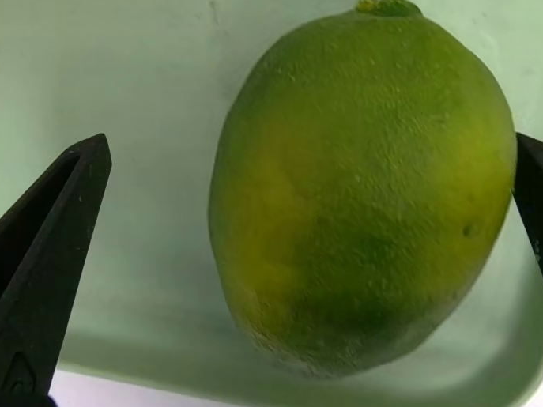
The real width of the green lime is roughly 58 mm.
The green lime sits 87 mm from the camera.
